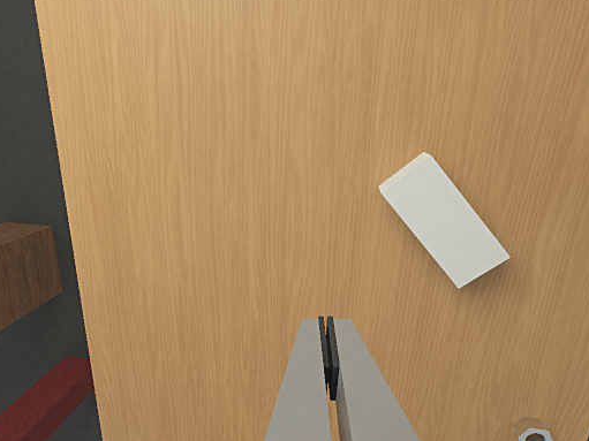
**Question:** The block seen at (443, 220), left of the hand or right of it?
1: left
2: right
**Answer:** 2: right

**Question:** Determine the axial distance between the fingertips and the block seen at (443, 220).
1: 83.9 cm
2: 163.7 cm
3: 43.0 cm
4: 22.1 cm
**Answer:** 4: 22.1 cm

**Question:** Can you tell me the distance from the gripper's fingers to pixel (554, 192)?
1: 23.7 cm
2: 35.6 cm
**Answer:** 2: 35.6 cm

**Question:** Give me the fingertip distance to pixel (240, 182).
1: 47.6 cm
2: 72.5 cm
3: 31.2 cm
**Answer:** 3: 31.2 cm

**Question:** What forward distance along the gripper's axis separates the fingertips from pixel (151, 59)?
1: 15.9 cm
2: 33.9 cm
**Answer:** 2: 33.9 cm

**Question:** Which way, and how far, should the hand shift sideways to be centered on pixel (151, 59)?
1: right by 14.9 cm
2: left by 14.9 cm
**Answer:** 2: left by 14.9 cm

